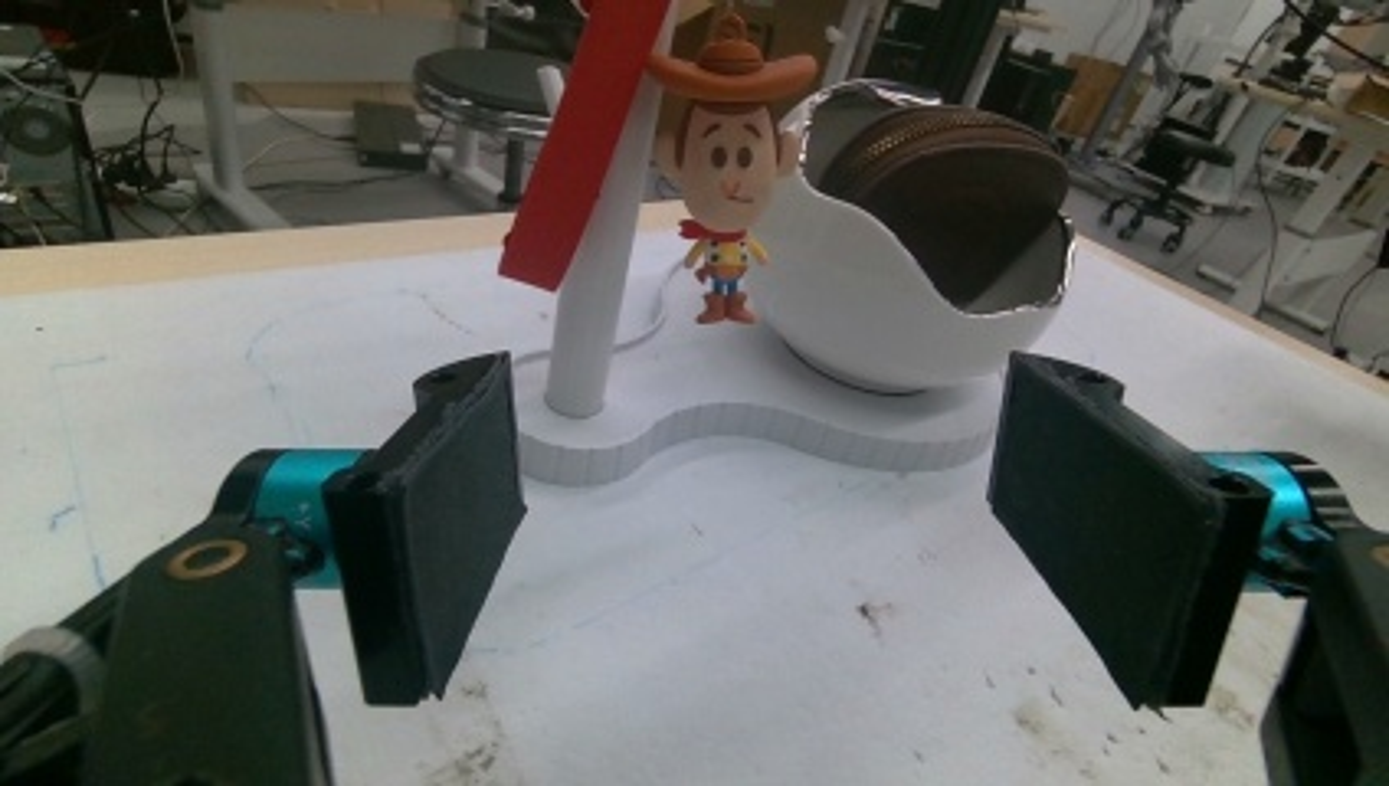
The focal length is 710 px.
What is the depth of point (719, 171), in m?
0.18
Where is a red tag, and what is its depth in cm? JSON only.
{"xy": [614, 47], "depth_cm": 16.4}
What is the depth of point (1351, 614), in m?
0.06
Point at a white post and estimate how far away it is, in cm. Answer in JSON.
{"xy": [594, 280], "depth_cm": 21.6}
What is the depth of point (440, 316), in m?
0.30
